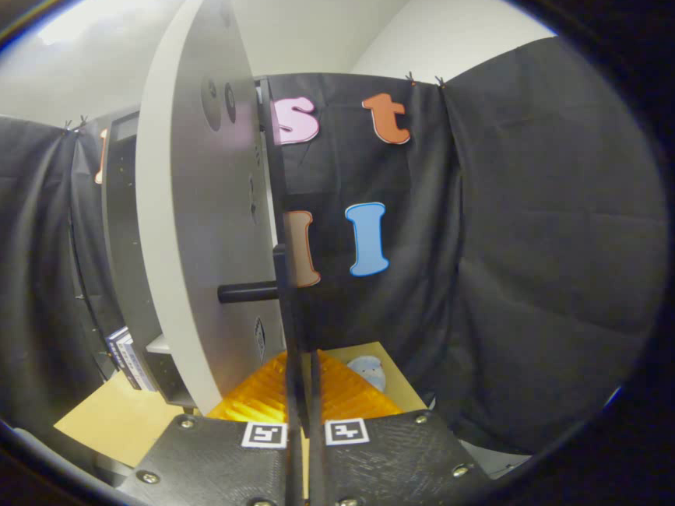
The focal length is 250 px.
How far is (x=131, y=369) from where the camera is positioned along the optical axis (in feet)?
1.895

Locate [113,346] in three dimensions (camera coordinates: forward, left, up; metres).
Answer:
(0.559, 0.748, -0.376)

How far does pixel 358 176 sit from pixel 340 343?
852 millimetres

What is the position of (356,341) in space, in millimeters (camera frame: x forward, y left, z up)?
(1130, -101, -472)

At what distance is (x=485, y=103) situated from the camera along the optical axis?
2.555ft

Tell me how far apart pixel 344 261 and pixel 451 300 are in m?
0.608

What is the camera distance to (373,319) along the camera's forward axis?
1.123 m

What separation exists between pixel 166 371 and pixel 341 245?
829 mm

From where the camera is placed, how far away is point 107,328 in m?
0.795

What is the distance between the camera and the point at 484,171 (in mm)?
926

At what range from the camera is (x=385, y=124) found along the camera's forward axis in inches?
38.82

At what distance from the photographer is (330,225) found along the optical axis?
1031 millimetres

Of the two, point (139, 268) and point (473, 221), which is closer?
point (139, 268)

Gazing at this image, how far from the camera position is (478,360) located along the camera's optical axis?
0.998 m

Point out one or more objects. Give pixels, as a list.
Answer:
- tan table (117,420)
- cabinet handle (247,293)

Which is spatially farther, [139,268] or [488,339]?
[488,339]

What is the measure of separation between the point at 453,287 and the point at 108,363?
5.986 ft
